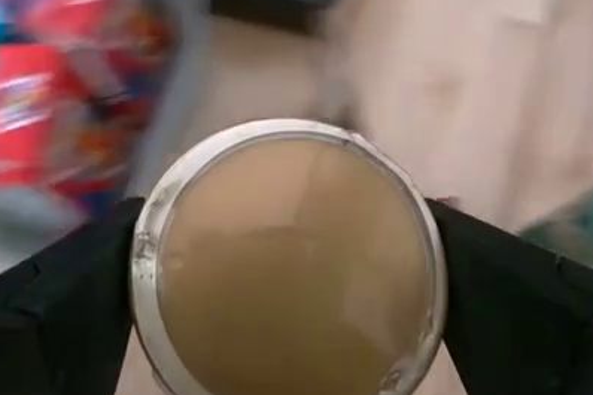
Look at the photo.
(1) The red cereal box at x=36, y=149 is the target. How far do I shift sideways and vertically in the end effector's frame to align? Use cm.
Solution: 9.9 left and 2.1 down
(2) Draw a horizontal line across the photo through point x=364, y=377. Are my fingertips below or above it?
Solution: above
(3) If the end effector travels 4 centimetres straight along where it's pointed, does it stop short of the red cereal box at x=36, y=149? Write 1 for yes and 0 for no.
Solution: 1
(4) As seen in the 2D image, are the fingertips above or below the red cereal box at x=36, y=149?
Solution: below
